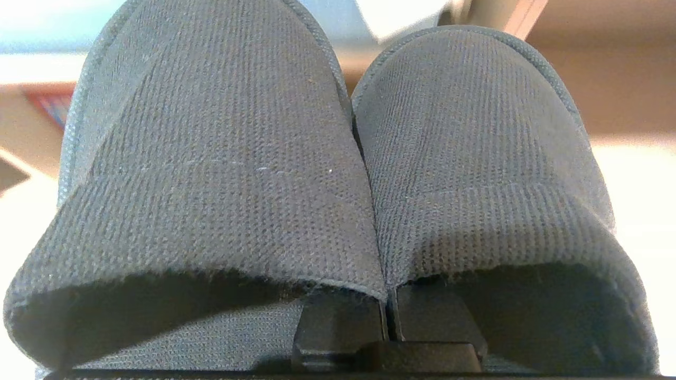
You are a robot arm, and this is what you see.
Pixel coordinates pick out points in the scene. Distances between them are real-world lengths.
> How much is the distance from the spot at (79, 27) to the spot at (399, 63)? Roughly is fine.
Close to 46 centimetres.
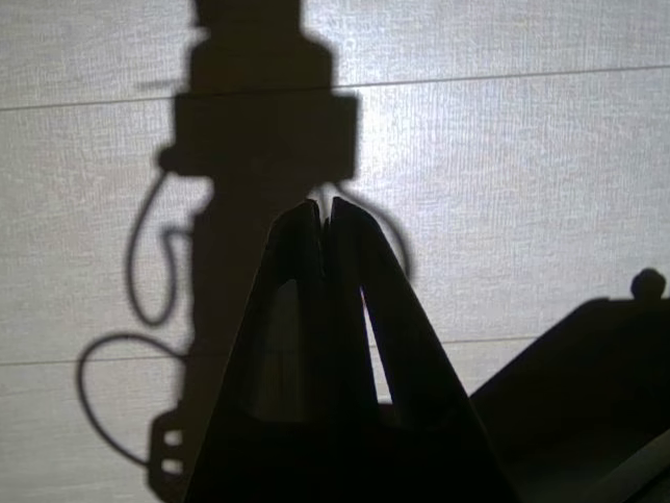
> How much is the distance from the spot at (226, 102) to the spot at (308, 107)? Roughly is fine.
Close to 6 centimetres.
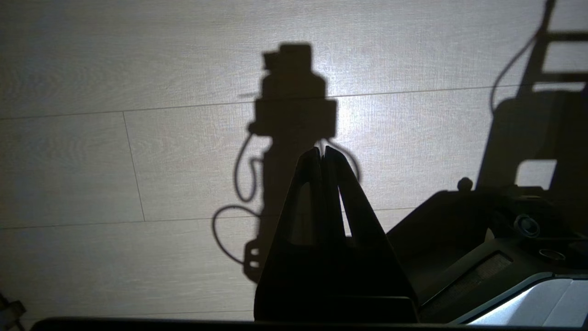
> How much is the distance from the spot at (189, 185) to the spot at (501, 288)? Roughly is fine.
Close to 46 centimetres.
